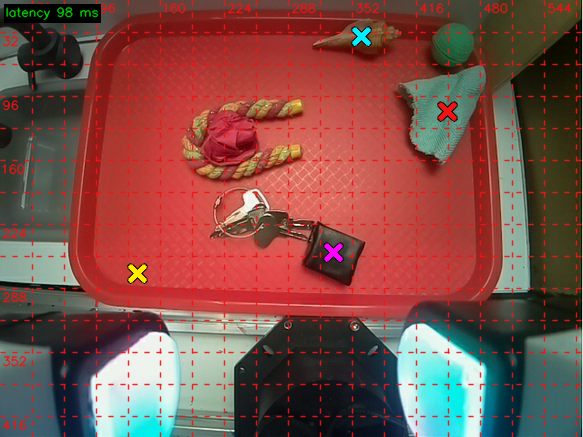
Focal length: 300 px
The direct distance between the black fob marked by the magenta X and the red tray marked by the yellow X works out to 0.190 metres.
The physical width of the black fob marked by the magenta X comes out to 0.046 metres.
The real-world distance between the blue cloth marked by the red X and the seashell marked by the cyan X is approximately 0.111 metres.
